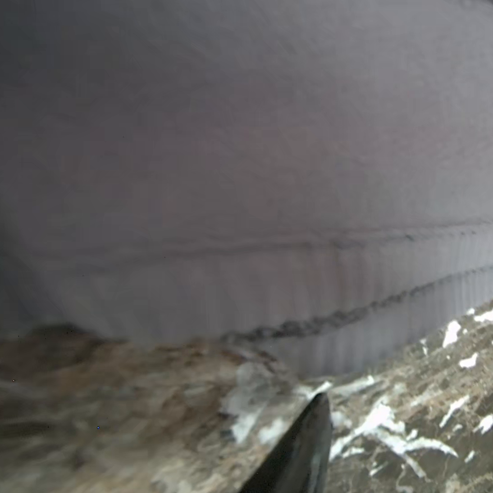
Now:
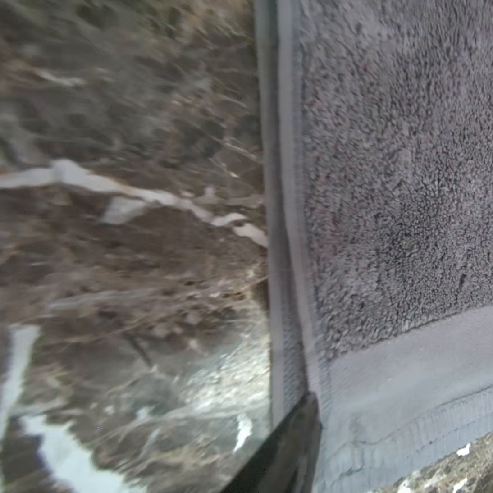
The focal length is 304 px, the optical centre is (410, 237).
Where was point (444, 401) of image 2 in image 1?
[449, 289]
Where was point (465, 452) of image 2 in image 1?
[470, 364]
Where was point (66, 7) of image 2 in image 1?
out of view
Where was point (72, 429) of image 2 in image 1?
out of view
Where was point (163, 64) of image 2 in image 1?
out of view
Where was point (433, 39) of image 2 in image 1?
out of view
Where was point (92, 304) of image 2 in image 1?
out of view
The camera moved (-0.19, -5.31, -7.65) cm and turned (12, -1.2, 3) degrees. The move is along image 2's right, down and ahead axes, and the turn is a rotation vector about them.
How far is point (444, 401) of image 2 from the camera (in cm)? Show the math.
In image 1: (449, 289)
Lens distortion: small, but non-square pixels can throw off triangulation
Estimated depth ≈ 18.9 cm
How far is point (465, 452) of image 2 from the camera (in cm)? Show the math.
In image 1: (470, 364)
Lens distortion: small, but non-square pixels can throw off triangulation
Estimated depth ≈ 21.3 cm
